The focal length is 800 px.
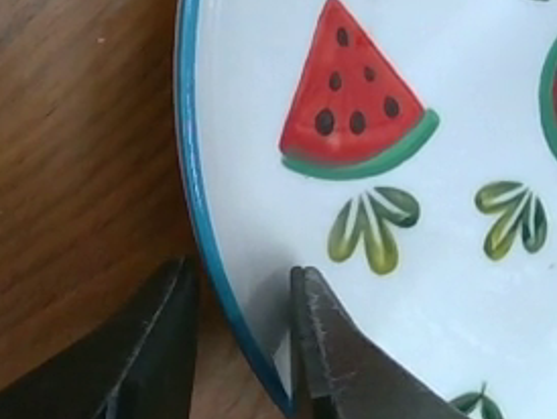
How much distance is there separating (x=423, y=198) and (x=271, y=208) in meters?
0.036

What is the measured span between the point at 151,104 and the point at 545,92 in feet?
0.282

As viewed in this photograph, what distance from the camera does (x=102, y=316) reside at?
0.566ft

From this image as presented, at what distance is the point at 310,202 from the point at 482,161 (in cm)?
4.2

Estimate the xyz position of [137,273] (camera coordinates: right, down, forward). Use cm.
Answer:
(-3.1, 1.4, 17.3)

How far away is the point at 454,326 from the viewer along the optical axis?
0.172 metres

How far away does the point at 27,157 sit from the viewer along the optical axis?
0.525ft

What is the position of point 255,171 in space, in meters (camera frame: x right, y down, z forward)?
(-0.004, -0.007, 0.144)

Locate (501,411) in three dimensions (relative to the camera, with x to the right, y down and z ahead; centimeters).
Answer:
(5.0, 4.5, 18.0)

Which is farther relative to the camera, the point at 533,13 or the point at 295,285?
the point at 533,13

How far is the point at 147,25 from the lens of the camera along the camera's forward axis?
16.3cm

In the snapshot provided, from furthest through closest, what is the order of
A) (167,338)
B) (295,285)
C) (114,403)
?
(295,285) → (167,338) → (114,403)

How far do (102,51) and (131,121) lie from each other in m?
0.015

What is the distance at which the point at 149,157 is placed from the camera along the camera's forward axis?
0.169 metres

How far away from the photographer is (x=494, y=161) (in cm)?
17.0

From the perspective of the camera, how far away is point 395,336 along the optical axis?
6.53 inches

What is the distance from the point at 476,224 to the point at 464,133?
0.020 metres

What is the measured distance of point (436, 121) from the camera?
0.163 metres

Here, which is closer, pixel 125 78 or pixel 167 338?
pixel 167 338

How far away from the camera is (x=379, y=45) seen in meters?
0.154

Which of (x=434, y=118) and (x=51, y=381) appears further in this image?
(x=434, y=118)

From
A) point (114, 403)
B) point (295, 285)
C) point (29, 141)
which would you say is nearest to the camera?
point (114, 403)

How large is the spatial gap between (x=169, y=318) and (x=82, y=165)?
0.057 m
